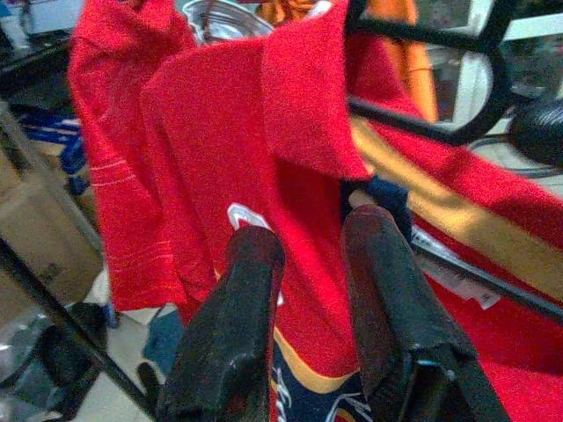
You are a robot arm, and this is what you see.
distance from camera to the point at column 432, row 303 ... 0.064m
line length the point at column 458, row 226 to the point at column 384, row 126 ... 0.054m
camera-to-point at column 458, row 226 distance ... 0.155m
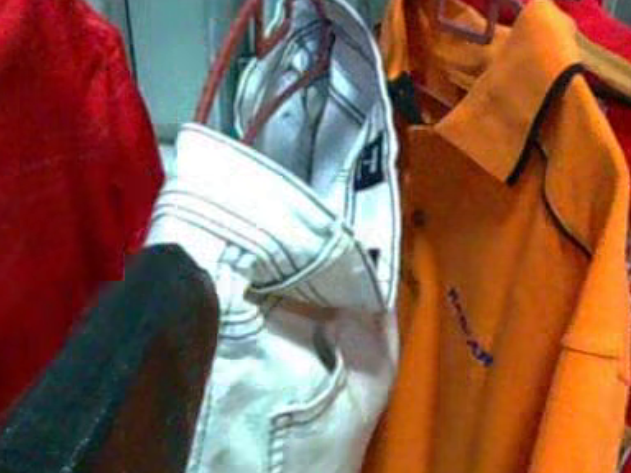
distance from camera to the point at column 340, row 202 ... 0.341m
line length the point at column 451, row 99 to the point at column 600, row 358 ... 0.189m
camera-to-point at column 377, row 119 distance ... 0.358m
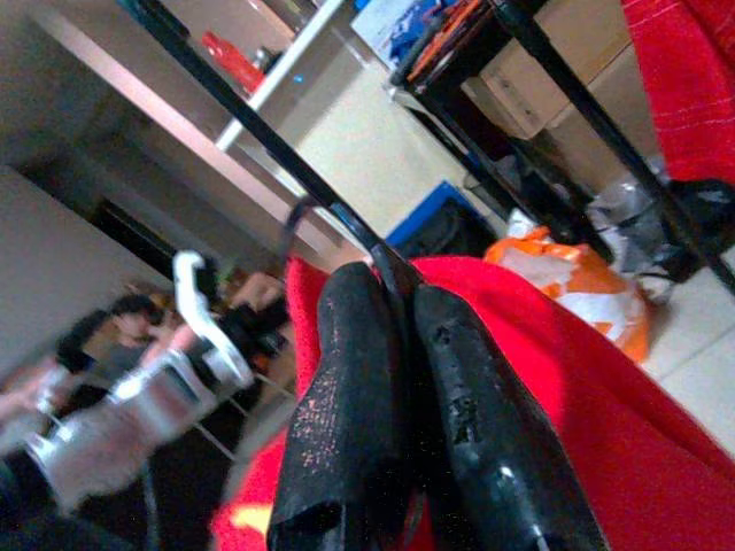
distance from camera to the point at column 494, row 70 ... 1.024m
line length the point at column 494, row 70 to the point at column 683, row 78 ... 0.678m
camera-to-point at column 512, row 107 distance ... 1.056m
